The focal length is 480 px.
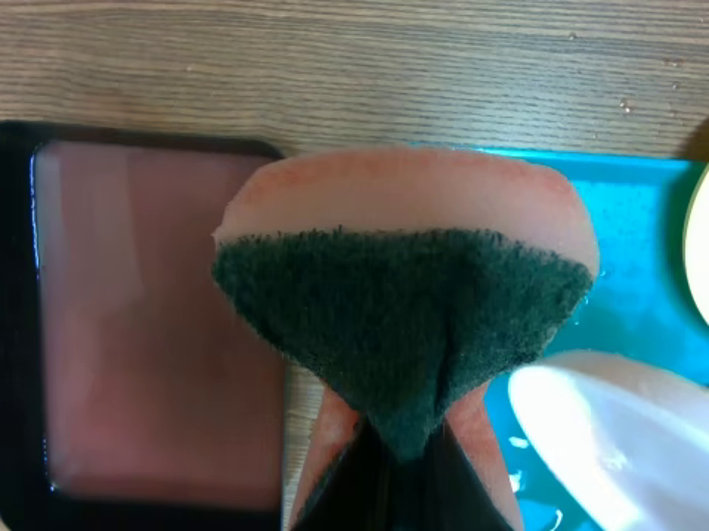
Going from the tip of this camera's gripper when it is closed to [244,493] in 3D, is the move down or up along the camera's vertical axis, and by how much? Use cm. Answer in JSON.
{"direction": "down", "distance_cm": 13.3}

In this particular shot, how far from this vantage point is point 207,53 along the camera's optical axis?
0.314 m

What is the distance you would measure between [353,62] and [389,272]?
0.272 m

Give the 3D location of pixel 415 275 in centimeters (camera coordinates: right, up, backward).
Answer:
(0.8, -0.1, -6.5)

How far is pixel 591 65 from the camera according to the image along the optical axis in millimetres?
287

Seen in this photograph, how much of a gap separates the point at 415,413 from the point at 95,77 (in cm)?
33.9

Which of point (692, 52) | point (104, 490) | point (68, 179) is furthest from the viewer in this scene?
point (104, 490)

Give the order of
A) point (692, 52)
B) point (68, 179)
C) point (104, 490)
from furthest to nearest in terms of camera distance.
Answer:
point (104, 490)
point (68, 179)
point (692, 52)

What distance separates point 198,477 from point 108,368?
0.101 metres

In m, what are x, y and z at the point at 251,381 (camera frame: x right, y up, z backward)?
(-0.071, -0.081, -0.344)

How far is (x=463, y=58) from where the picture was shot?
0.296 metres

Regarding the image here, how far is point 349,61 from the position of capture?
30.4cm

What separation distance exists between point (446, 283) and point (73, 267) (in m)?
0.345

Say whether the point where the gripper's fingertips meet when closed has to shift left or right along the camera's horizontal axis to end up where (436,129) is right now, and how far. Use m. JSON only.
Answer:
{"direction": "right", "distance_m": 0.044}

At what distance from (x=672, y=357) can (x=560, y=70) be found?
208 mm

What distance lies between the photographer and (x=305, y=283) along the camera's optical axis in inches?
2.72

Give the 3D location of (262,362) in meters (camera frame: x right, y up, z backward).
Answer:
(-0.063, -0.067, -0.341)

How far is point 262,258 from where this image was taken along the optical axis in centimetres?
7.0

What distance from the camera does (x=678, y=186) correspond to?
0.289 m

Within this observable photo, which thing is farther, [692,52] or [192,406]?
[192,406]

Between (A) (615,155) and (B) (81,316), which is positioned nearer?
(A) (615,155)

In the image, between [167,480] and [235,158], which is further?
[167,480]

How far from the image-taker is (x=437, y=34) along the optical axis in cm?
29.5

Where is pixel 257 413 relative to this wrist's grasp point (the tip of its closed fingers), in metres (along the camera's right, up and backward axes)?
(-0.076, -0.071, -0.253)

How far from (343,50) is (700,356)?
31.5cm

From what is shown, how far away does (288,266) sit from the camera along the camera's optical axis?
6.9 cm

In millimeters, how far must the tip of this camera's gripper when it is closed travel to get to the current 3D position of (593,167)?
261
